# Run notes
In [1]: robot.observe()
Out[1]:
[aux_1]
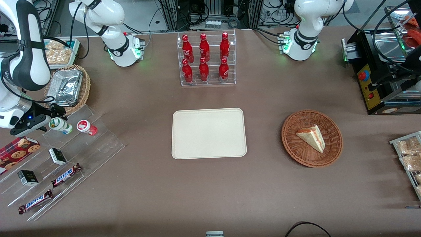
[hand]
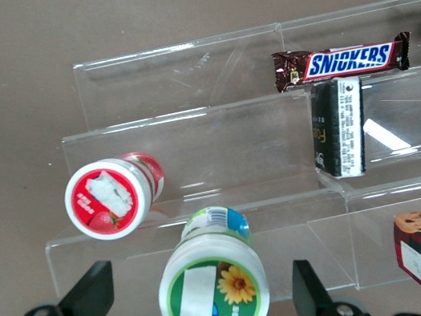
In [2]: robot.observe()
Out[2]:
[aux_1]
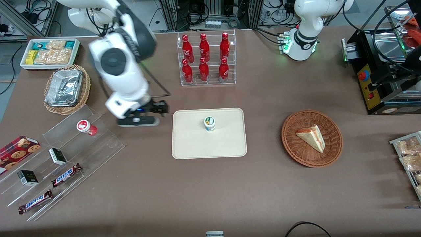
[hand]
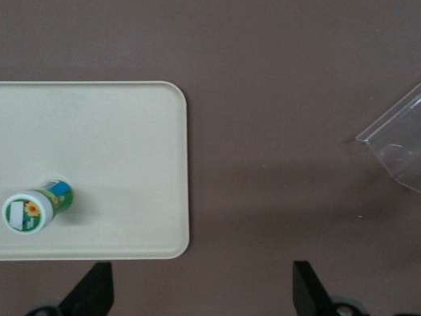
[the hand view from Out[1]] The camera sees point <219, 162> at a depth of 0.376 m.
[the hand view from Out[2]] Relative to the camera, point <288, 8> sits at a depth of 0.427 m.
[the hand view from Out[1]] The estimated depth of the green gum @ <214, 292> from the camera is 0.149 m.
